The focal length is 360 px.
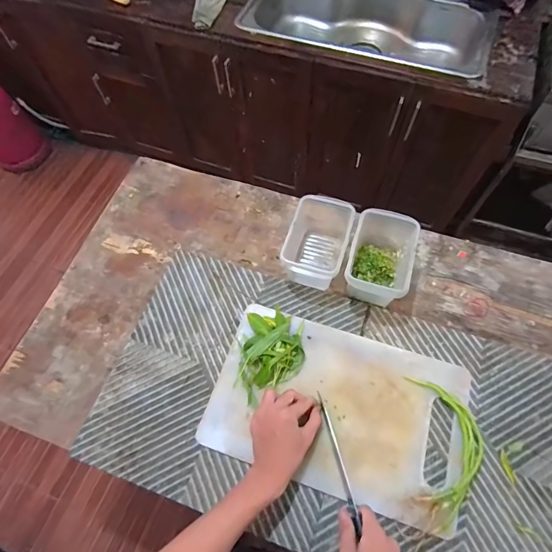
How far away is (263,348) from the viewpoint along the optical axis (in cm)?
60.5

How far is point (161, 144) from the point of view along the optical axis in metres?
2.008

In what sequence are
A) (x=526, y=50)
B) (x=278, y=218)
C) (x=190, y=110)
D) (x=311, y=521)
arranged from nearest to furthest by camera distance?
(x=311, y=521) → (x=278, y=218) → (x=526, y=50) → (x=190, y=110)

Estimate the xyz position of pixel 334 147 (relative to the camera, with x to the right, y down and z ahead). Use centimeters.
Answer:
(24.9, -54.8, 152.6)

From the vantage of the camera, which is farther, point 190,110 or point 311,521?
point 190,110

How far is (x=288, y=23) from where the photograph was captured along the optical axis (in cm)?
152.6

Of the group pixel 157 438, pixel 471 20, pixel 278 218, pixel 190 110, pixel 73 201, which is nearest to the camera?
pixel 157 438

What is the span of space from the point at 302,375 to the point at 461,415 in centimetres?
25.7

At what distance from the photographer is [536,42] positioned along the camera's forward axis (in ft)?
3.679

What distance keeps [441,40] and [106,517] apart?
86.00 inches

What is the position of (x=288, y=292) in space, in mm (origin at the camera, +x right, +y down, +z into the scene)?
(25, 31, 681)

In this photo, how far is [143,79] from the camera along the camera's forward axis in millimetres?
1691

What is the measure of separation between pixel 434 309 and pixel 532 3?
1.175 m

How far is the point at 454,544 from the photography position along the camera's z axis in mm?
501

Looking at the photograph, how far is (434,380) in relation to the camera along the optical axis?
0.593 metres

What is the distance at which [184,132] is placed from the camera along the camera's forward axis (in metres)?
1.907

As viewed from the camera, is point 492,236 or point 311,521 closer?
point 311,521

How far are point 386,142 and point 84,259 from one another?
1.109m

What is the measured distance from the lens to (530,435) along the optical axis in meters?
0.559

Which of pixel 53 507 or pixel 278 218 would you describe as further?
pixel 53 507

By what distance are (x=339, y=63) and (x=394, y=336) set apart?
1090 millimetres

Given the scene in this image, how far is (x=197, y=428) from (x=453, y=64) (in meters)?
1.491

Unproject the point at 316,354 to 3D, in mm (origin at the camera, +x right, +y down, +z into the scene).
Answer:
(71, 137, 626)
